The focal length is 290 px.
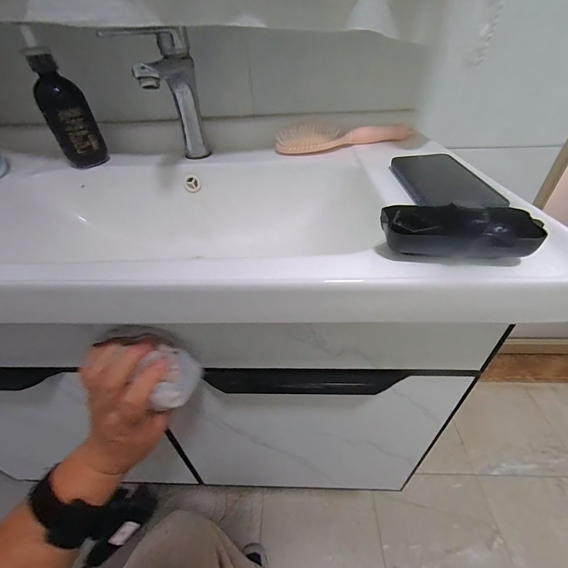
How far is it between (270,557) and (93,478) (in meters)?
0.632

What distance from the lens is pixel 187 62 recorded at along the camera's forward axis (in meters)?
0.435

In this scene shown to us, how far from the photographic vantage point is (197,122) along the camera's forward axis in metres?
0.489

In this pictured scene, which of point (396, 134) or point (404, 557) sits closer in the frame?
point (396, 134)

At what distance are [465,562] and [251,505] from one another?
1.664 feet

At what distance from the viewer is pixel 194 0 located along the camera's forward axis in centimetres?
32.5

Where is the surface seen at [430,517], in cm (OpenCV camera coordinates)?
(36.6, 58.3, 71.6)

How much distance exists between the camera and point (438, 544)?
675 millimetres

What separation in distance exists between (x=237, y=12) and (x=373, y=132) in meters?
0.267

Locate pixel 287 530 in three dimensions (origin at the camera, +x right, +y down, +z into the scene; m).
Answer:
(0.008, 0.612, 0.711)

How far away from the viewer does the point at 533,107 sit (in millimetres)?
447

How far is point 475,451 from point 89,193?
1.119 m

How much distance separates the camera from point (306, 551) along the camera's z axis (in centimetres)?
68.2

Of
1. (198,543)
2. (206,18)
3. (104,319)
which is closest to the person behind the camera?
(104,319)

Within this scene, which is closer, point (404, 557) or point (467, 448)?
point (404, 557)

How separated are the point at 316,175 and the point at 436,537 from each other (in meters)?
0.874

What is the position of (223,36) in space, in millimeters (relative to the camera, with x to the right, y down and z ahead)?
(-95, -389, 450)

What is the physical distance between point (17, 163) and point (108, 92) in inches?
7.61

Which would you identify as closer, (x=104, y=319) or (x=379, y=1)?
(x=104, y=319)

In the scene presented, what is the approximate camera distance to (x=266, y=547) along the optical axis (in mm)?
689

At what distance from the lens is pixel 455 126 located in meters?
0.489

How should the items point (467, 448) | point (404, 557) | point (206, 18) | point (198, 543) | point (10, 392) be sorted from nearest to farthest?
1. point (10, 392)
2. point (206, 18)
3. point (198, 543)
4. point (404, 557)
5. point (467, 448)

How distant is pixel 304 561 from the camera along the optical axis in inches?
26.45
